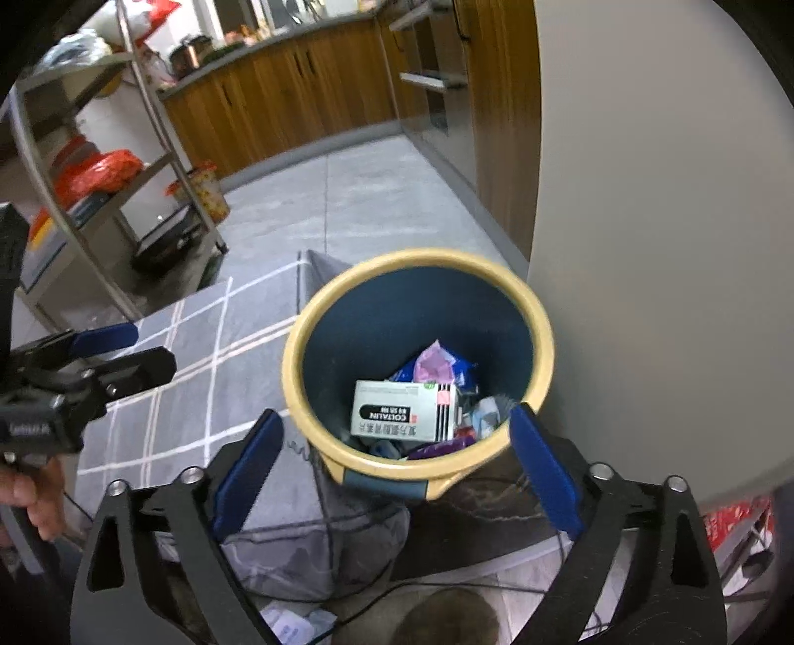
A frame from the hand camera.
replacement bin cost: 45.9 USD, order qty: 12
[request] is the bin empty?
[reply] No, there's some stuff in the bottom of it.
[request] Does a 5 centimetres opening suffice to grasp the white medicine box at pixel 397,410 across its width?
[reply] no
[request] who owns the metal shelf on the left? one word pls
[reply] Unknown
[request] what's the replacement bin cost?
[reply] 45.9 USD
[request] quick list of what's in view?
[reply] A bin with a Coltalin box and wrappers in it, a grey checked cloth, a metal shelf with bags on it, wooden cabinets, cables and gripper jaws.
